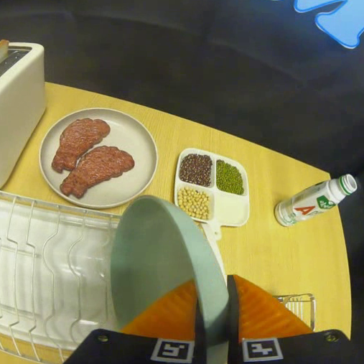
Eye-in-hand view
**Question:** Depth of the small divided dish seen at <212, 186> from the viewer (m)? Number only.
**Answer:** 0.444

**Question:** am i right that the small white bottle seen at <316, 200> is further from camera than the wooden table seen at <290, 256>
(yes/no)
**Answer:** no

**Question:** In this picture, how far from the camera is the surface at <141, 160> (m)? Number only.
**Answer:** 0.417

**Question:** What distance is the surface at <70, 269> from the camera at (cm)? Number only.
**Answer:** 28.2

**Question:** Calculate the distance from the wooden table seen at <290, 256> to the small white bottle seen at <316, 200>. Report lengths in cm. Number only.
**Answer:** 16.4

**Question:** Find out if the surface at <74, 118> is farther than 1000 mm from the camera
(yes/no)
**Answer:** no

